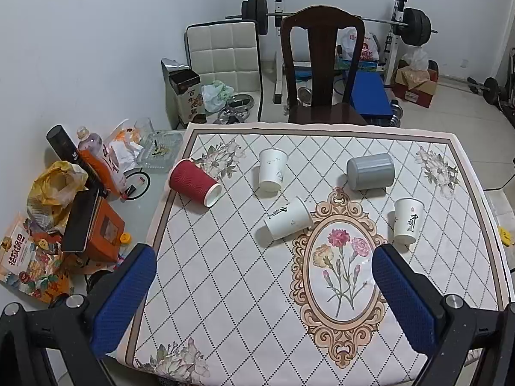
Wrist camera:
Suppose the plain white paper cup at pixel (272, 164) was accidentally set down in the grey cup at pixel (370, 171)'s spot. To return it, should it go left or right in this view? left
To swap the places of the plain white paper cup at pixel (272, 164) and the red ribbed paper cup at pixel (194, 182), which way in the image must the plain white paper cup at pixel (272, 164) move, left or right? left
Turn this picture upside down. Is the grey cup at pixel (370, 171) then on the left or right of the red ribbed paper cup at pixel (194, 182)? left
